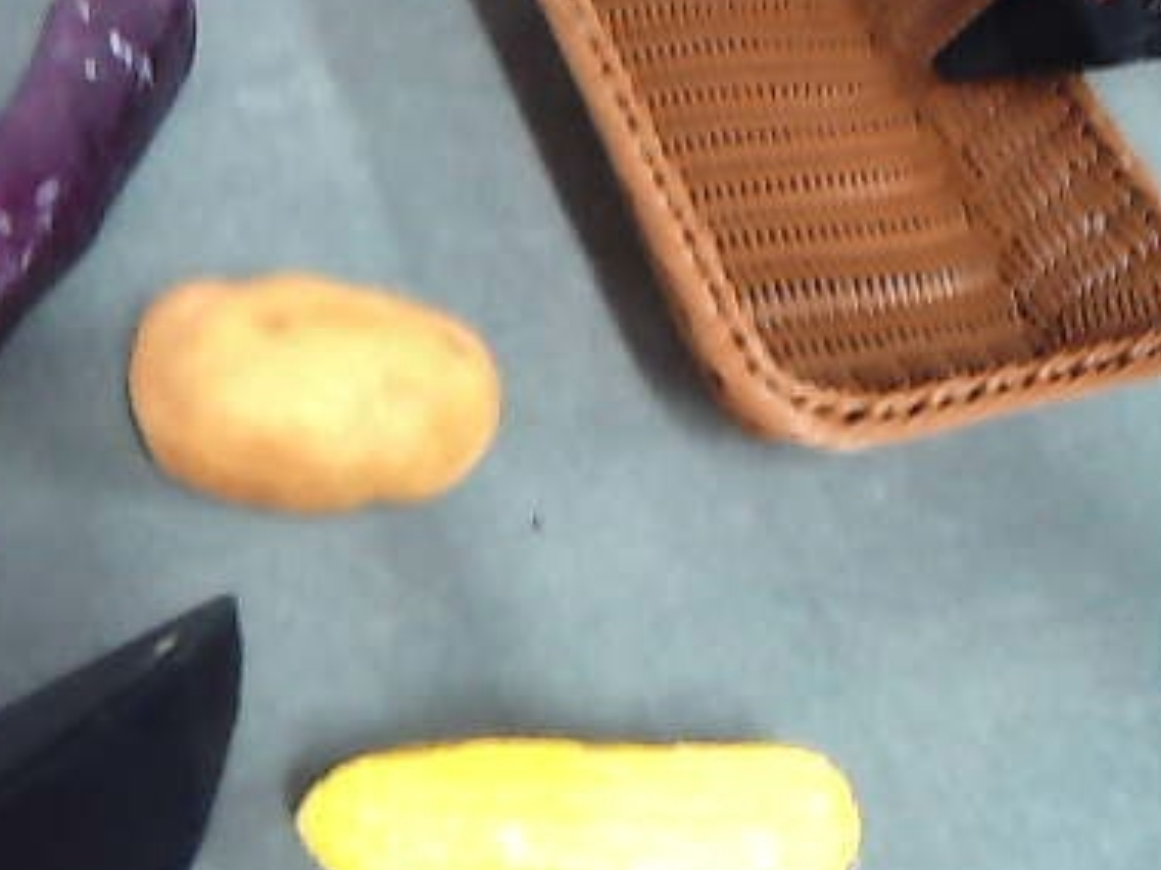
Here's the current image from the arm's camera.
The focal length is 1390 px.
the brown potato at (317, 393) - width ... 6.1 cm
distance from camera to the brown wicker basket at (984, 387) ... 40.8 cm
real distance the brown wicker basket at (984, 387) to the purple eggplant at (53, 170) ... 26.4 cm
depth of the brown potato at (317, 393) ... 34.1 cm
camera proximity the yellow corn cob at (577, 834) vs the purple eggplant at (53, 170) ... the yellow corn cob
